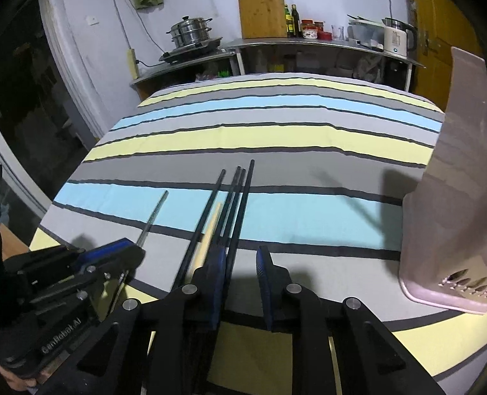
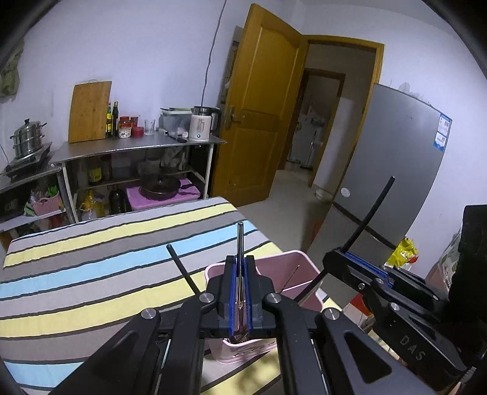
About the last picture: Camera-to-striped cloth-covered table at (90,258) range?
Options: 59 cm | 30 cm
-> 30 cm
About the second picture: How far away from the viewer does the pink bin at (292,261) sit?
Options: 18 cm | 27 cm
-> 27 cm
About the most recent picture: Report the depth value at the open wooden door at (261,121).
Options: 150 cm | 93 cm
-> 150 cm
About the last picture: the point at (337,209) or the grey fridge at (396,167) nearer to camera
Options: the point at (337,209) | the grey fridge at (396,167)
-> the grey fridge at (396,167)
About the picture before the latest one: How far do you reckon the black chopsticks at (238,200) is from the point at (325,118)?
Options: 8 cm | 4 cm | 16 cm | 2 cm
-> 16 cm
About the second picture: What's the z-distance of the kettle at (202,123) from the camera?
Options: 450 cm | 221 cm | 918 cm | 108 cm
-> 108 cm
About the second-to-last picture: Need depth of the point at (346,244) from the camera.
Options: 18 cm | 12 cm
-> 12 cm
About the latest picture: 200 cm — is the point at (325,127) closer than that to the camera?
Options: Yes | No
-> No
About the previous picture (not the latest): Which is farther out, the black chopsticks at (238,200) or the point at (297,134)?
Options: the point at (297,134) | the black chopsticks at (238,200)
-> the point at (297,134)
